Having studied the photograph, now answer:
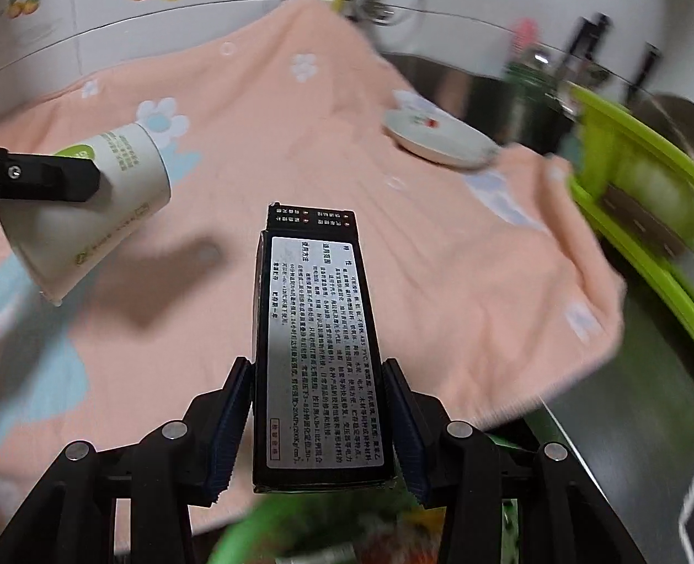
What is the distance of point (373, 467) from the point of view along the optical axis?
0.293 feet

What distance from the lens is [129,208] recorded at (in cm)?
13.5

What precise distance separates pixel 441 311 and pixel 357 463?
160 millimetres

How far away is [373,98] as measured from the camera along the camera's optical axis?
0.486m

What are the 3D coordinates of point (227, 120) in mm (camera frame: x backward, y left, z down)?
(-452, 177, -248)

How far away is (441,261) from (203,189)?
262 millimetres

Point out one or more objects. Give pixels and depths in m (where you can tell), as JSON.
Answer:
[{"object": "long black box", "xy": [320, 348], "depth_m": 0.110}, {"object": "lime green dish rack", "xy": [673, 248]}, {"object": "green bin", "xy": [227, 557], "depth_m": 0.144}, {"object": "white plate", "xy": [442, 141], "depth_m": 0.485}]

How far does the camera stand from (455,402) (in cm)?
24.9

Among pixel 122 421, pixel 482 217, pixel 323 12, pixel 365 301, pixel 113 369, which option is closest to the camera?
pixel 365 301

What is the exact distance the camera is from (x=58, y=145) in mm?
362

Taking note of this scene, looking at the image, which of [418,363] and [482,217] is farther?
[482,217]

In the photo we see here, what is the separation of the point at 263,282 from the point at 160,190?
0.274 feet

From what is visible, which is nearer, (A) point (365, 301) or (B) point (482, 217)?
(A) point (365, 301)

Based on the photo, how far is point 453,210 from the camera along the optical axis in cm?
35.5

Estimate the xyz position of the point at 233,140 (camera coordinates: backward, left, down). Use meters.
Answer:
(-0.437, 0.160, -0.204)

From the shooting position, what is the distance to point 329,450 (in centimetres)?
9.0

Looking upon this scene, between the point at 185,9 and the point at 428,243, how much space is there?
1.703ft

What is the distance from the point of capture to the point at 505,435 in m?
0.235
